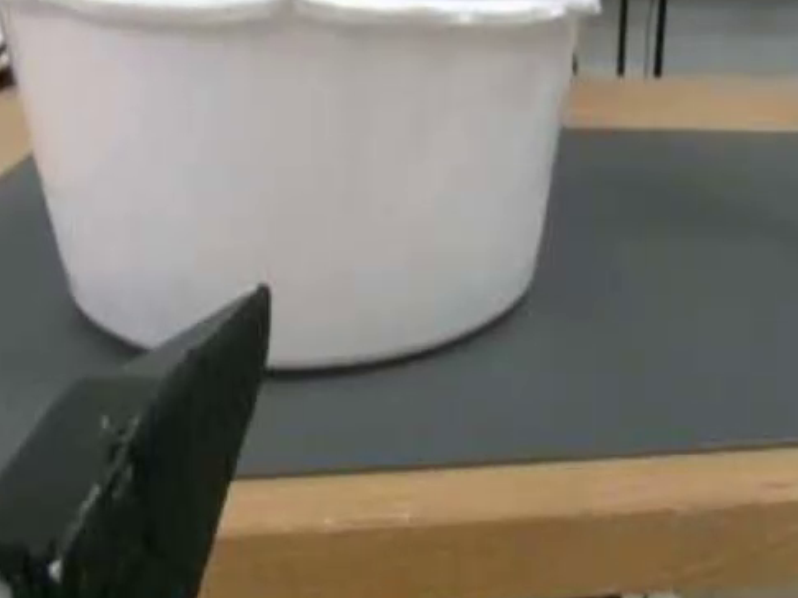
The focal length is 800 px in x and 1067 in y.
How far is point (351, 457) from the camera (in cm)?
24.1
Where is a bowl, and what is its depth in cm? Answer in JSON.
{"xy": [290, 154], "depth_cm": 23.6}
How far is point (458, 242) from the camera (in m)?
0.273
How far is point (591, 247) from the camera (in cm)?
39.0
